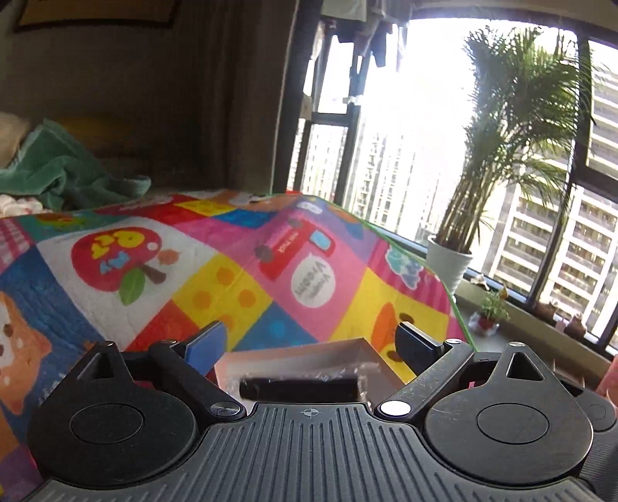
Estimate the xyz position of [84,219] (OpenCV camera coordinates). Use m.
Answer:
(-0.391, -0.063, 0.384)

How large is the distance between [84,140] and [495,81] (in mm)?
2048

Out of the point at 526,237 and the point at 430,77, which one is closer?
the point at 526,237

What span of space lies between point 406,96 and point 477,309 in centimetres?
180.1

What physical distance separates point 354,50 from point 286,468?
2133 millimetres

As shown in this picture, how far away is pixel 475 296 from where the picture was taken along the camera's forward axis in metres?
1.773

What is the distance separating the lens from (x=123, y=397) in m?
0.057

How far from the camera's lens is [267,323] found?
37.9 cm

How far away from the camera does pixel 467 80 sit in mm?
1574

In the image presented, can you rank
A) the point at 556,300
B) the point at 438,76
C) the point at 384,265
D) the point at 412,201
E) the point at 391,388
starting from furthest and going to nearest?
the point at 412,201 → the point at 438,76 → the point at 556,300 → the point at 384,265 → the point at 391,388

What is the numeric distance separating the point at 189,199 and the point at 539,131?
181.6 cm

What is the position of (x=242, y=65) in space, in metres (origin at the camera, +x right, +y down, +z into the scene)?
(-0.176, -0.485, 0.608)

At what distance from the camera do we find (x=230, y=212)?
54.1cm

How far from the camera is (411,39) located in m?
1.722

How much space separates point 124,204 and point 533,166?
2.006 m

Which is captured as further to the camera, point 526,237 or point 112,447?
point 526,237

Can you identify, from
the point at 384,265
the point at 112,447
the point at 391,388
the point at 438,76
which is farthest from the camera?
the point at 438,76

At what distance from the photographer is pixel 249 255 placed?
398mm

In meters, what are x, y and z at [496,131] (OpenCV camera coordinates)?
(1.138, -0.764, 1.391)

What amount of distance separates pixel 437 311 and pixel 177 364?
0.539m

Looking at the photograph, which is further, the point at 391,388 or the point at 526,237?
the point at 526,237

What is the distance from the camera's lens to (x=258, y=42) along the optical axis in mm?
555

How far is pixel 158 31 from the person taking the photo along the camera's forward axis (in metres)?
0.732
